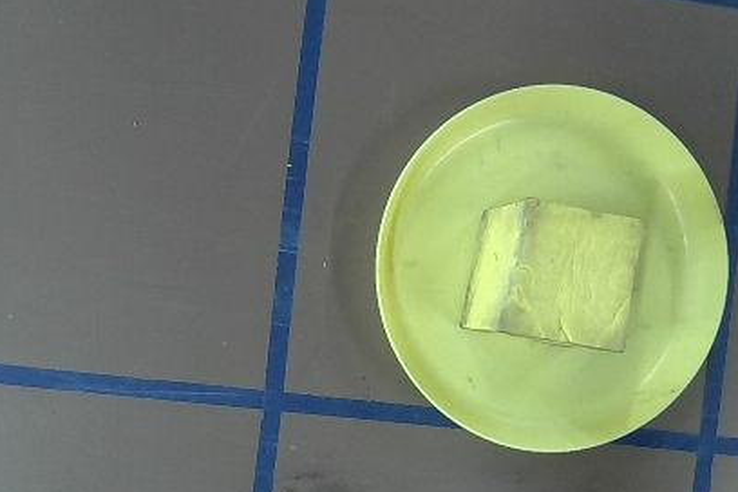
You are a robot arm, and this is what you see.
For a 4.7cm opening, is the yellow block narrow enough? Answer yes or no.
Answer:
No
I'd like the distance from the camera to the yellow plate. (in centimeters) Number only.
Answer:
43.3
Set the gripper width for the yellow plate: how wide is it? (in centimeters) Number only.
Answer:
18.5
Estimate depth: the yellow block. (in centimeters) Number only.
Answer:
37.6
